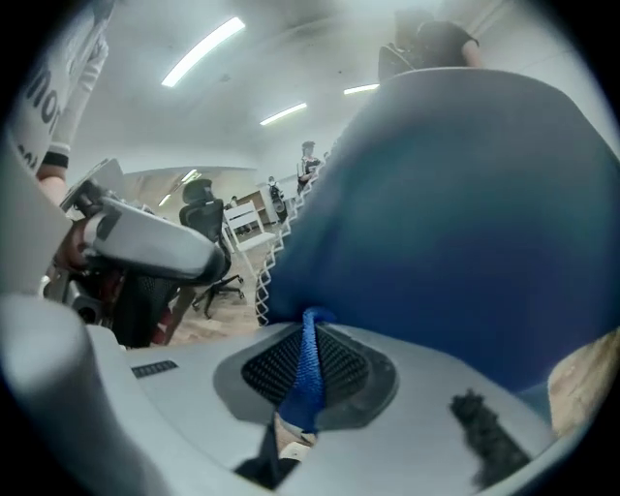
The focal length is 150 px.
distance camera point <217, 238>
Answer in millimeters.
1257 mm, roughly.

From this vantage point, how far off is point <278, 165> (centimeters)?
Point <278, 165> sits about 469.2 cm away.

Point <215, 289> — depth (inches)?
That's 56.0 in.

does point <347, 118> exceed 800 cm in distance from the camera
no

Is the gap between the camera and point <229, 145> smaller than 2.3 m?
no

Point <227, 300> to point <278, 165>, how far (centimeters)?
approx 485.6 cm

